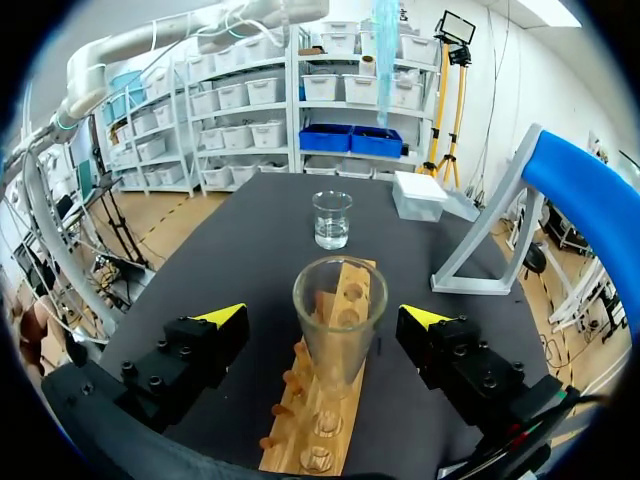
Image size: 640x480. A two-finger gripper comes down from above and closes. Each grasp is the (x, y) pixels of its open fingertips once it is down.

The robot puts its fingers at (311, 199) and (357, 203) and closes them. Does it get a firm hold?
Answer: No

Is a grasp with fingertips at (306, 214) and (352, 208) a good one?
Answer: Yes

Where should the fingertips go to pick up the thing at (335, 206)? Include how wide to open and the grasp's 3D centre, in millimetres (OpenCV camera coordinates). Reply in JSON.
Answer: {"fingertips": [[307, 215], [357, 216]], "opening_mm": 84, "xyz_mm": [13, -30, 353]}

